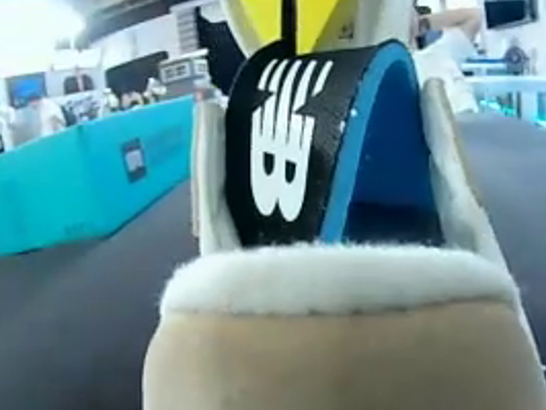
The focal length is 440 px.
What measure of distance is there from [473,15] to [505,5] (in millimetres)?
3985

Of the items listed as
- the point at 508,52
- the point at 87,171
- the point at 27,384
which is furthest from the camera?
the point at 508,52

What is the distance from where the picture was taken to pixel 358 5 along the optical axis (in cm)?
13.9

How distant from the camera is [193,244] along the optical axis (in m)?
0.412

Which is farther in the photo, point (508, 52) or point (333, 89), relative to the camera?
point (508, 52)

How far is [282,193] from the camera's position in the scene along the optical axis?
0.106 m

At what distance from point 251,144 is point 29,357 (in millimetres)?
258

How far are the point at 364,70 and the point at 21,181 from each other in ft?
1.766

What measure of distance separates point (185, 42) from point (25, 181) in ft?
18.171

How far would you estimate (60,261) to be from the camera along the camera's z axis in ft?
1.513

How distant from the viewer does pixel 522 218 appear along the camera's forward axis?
0.322 meters

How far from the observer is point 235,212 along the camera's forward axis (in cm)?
12.0

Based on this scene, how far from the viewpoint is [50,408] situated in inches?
8.17

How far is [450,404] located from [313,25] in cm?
12.9

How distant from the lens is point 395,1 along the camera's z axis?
0.137 m

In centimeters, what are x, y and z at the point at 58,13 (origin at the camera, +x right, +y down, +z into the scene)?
(-324.7, -279.9, 533.2)

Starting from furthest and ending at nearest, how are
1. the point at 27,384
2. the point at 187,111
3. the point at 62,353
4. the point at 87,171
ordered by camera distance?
the point at 187,111
the point at 87,171
the point at 62,353
the point at 27,384

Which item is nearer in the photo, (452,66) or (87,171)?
(87,171)

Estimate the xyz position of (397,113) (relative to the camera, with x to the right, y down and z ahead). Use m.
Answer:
(0.039, -0.030, 0.135)

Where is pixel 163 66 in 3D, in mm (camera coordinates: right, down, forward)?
(-1347, -1629, 4858)

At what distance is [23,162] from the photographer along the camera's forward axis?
1.629ft

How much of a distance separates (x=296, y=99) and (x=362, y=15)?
52 millimetres

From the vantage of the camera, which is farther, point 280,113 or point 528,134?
point 528,134
